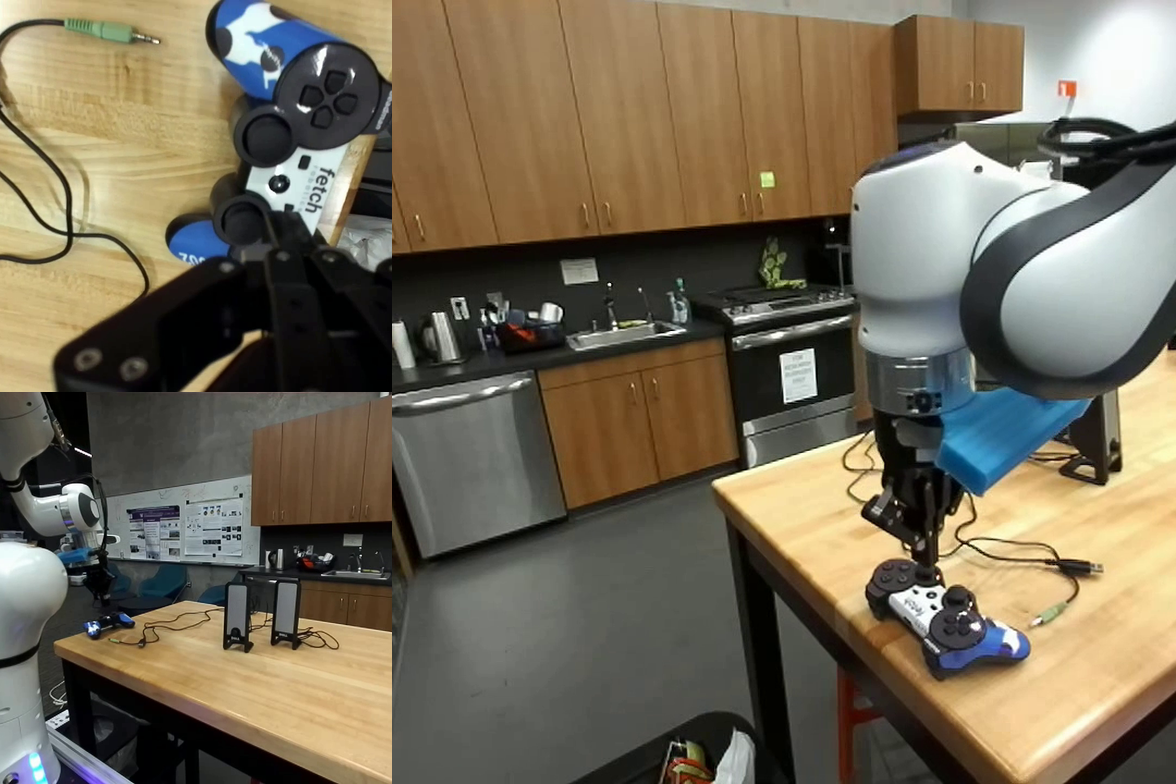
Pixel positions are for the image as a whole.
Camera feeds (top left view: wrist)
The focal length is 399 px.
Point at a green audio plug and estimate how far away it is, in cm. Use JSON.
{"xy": [112, 32], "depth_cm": 20.9}
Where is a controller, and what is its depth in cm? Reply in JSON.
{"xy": [283, 182], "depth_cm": 20.2}
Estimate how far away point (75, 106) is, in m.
0.239
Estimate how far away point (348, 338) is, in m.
0.094
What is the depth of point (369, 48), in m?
0.205
